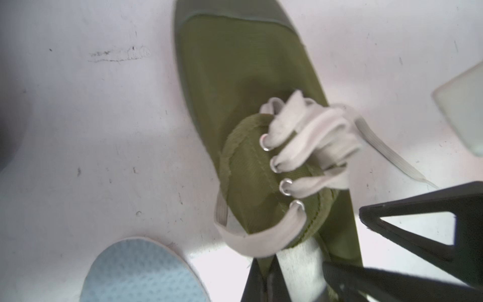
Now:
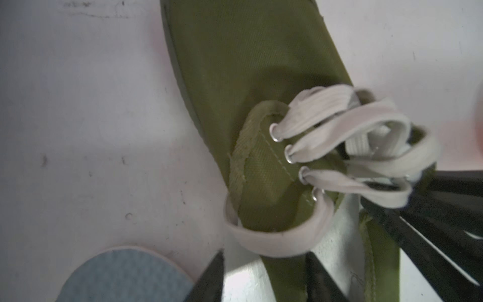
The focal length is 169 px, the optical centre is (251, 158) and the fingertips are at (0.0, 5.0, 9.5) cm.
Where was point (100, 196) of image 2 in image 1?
[117, 198]
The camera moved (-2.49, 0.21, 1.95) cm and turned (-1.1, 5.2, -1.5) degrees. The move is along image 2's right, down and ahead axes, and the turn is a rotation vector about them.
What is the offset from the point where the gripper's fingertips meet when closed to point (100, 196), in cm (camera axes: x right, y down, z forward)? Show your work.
Match in image 1: (117, 198)
Lens distortion: small, but non-square pixels can throw off triangulation
Depth ≈ 9.6 cm
Right of the camera ≈ -8.6 cm
Down from the camera ≈ 2.0 cm
From the fingertips = (right, down, depth) - fingertips = (-8.6, 2.0, 9.6) - (0.0, 5.0, 9.5) = (-8.6, -3.0, 0.1) cm
Between the fingers? no
